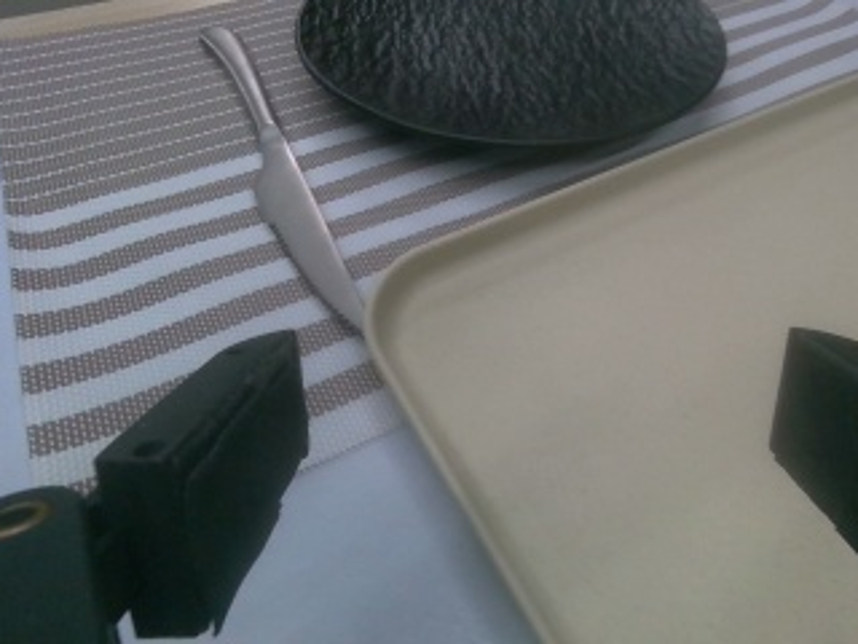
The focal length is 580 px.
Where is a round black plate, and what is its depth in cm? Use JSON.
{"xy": [532, 73], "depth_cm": 28.2}
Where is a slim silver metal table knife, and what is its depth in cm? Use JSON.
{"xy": [288, 207], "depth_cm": 22.6}
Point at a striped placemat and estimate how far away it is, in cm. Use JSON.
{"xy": [156, 277], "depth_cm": 20.4}
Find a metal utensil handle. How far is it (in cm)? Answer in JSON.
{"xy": [215, 36], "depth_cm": 30.4}
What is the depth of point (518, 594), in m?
0.137
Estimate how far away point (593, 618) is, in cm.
14.5
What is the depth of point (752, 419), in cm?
17.9
